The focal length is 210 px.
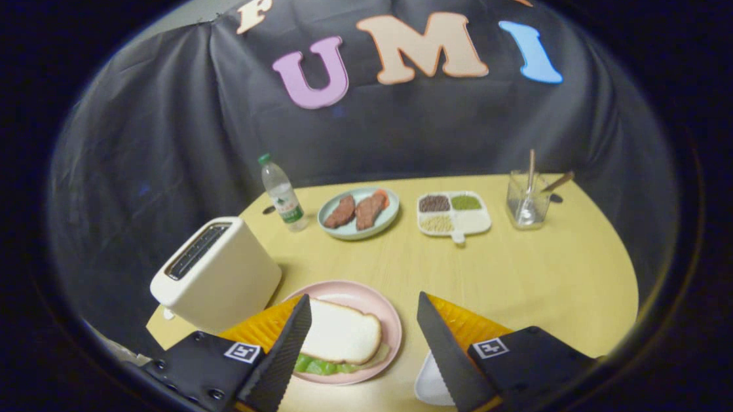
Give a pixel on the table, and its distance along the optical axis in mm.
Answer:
(532, 265), 283 mm

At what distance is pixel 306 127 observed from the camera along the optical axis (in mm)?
707

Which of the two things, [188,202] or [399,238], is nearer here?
[399,238]

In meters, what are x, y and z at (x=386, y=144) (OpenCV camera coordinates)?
(0.064, -0.233, 0.679)

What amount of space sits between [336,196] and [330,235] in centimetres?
15.3

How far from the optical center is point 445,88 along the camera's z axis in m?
0.496

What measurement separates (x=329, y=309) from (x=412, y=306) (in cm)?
12.4

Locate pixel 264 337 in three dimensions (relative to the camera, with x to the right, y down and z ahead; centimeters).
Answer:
(-5.0, 7.3, 7.7)

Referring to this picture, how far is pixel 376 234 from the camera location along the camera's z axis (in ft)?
1.536

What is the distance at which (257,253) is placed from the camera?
0.340 meters

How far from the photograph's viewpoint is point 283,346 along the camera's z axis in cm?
7.4

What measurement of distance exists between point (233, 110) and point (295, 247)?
29.20 inches

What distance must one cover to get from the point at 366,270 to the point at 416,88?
0.568 metres

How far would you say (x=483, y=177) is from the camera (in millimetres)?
583

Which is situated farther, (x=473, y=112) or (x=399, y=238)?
(x=473, y=112)

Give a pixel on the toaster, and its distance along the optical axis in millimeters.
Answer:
(217, 275), 248 millimeters

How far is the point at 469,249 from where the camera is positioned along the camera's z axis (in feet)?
1.193

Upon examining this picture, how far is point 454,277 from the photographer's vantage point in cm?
31.8

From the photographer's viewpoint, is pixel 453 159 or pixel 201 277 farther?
pixel 453 159
